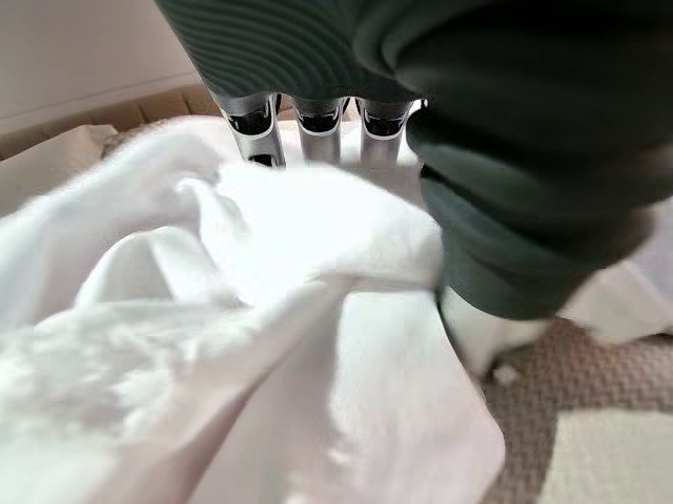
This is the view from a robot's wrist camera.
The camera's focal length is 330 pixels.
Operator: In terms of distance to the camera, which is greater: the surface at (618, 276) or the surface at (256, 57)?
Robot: surface at (618, 276)
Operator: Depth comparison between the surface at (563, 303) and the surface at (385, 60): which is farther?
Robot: surface at (563, 303)
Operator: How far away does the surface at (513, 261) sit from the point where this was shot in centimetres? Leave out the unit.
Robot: 7.3
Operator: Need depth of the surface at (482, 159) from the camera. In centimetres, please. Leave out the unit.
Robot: 6.1
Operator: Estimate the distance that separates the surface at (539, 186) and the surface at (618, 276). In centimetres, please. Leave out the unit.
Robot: 8.0
